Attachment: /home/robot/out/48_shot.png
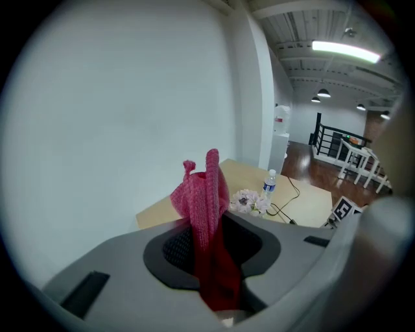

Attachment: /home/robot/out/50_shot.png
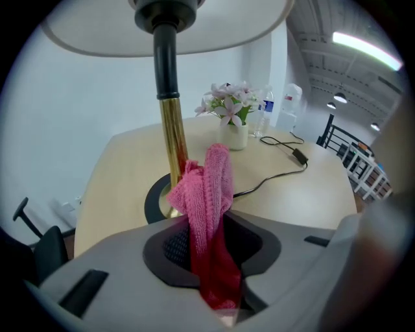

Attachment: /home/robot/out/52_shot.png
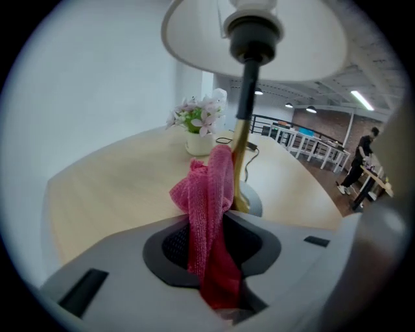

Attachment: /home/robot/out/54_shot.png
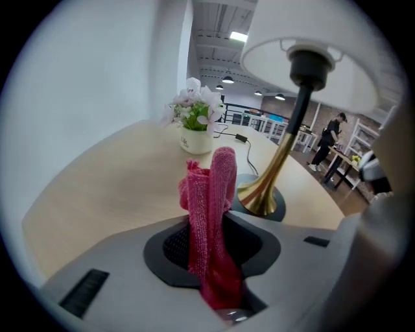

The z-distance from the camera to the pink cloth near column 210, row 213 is 8.3 cm.
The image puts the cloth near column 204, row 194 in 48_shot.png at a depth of 8.8 cm.
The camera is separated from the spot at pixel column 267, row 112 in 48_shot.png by 100.9 cm.
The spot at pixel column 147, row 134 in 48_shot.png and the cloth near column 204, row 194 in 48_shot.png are 58.4 cm apart.
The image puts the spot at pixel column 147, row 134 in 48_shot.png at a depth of 50.3 cm.
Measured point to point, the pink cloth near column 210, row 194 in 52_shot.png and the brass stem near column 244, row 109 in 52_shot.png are 8.7 cm apart.
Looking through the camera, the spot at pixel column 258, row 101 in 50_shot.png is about 21.9 cm away.
